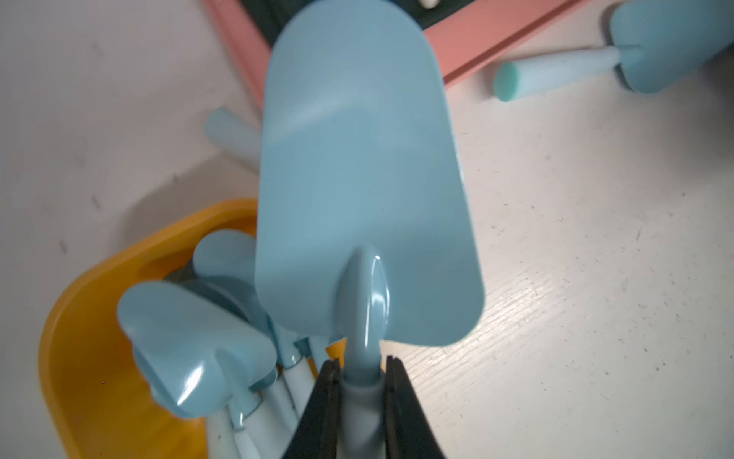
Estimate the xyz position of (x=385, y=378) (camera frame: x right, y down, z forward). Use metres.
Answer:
(0.007, 0.045, 0.080)

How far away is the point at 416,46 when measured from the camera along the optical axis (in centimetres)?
7.8

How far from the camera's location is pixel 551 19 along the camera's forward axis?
0.214 m

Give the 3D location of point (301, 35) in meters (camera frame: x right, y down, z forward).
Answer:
(-0.020, -0.057, 0.083)

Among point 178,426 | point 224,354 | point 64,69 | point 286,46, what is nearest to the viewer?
point 286,46

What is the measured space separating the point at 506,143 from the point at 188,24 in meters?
0.275

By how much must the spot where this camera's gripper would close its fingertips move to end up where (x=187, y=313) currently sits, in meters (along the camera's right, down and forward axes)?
(-0.103, -0.001, 0.057)

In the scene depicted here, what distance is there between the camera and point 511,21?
8.39 inches

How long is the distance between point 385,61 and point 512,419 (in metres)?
0.256

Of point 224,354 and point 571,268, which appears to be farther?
point 571,268

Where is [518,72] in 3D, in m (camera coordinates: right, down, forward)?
(0.109, -0.099, 0.180)

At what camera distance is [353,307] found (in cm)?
8.0

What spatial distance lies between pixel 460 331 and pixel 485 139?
0.584 ft

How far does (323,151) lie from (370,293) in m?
0.043

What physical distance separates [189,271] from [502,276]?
0.748 ft

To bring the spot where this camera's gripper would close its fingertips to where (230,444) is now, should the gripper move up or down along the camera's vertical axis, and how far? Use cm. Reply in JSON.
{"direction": "down", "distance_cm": 8.7}

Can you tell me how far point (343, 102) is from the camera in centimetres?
7.9

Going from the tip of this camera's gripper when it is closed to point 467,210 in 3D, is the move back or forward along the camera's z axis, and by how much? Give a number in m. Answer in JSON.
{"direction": "back", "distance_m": 0.021}

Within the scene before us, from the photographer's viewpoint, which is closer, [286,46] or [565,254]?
[286,46]

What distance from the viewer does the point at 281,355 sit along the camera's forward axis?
176mm

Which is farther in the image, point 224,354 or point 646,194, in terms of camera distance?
point 646,194

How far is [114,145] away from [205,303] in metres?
0.154

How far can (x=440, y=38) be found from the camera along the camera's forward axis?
210 millimetres

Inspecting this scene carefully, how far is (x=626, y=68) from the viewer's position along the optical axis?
8.36 inches

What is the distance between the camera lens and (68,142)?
0.204 m

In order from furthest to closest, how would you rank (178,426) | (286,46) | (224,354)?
(178,426) > (224,354) > (286,46)

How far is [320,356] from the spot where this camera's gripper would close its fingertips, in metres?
0.087
